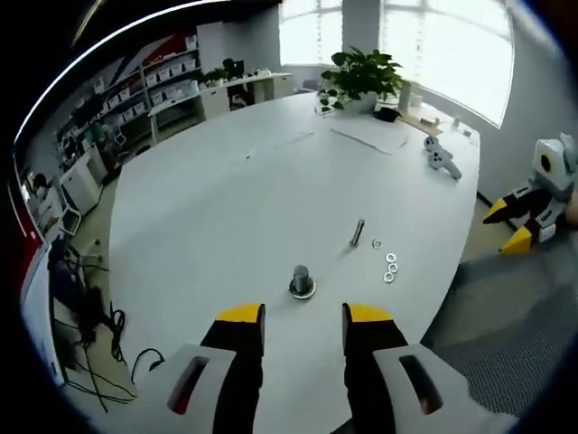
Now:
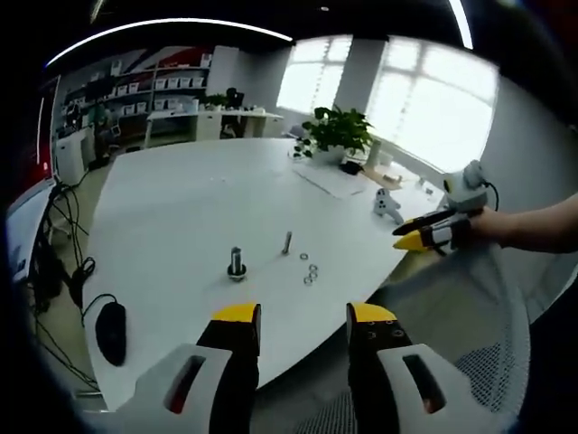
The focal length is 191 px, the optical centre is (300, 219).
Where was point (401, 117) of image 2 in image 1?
[418, 55]
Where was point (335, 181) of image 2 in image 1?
[377, 133]
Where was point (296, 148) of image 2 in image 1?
[323, 102]
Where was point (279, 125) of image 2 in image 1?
[289, 82]
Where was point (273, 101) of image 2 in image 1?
[276, 61]
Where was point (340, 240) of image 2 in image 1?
[408, 210]
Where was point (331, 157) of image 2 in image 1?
[365, 106]
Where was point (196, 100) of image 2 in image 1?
[194, 82]
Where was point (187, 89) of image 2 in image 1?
[181, 74]
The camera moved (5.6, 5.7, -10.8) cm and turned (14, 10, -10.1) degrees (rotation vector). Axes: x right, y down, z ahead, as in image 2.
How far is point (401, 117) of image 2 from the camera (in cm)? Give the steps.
In image 1: (418, 55)
Lens distortion: too large to triangulate
Depth ≈ 213.4 cm
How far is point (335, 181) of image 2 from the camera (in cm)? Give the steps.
In image 1: (377, 133)
Lens distortion: too large to triangulate
Depth ≈ 86.4 cm
